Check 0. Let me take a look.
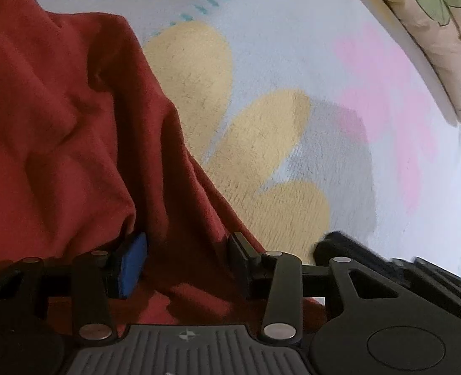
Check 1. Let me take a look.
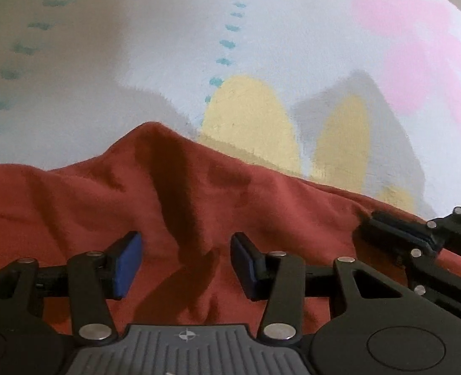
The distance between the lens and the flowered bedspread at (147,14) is 214 mm.
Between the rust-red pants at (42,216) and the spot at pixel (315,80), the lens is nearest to the rust-red pants at (42,216).
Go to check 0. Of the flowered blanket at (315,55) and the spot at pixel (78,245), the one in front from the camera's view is the spot at pixel (78,245).
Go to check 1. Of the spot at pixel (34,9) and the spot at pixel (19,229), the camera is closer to the spot at pixel (19,229).
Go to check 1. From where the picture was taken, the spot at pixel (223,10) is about 234 mm away.
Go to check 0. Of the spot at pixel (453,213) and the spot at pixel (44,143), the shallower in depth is the spot at pixel (44,143).
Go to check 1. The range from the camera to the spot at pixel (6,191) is 146 mm.
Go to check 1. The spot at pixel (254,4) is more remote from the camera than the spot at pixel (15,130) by 80 mm.
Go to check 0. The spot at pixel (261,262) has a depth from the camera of 110 mm.
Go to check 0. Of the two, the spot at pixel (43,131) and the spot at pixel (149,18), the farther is the spot at pixel (149,18).
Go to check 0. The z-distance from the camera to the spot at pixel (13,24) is 119 mm.
